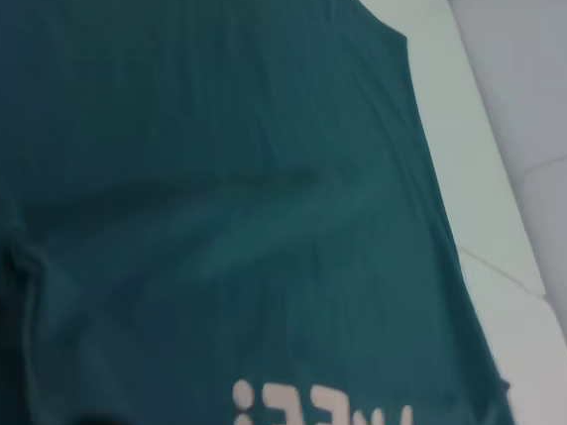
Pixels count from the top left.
| depth of the point at (84, 18) | 310 mm. |
| distant one of the point at (209, 58), the point at (422, 303) | The point at (422, 303). |
| the point at (383, 299) distance to camera | 448 mm. |
